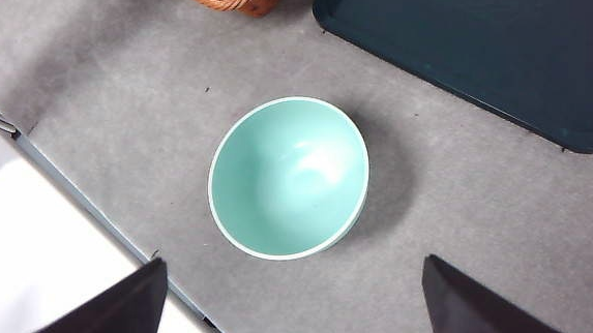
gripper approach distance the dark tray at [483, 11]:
28.4 cm
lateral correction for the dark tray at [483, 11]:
right
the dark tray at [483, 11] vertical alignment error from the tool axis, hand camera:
4.7 cm up
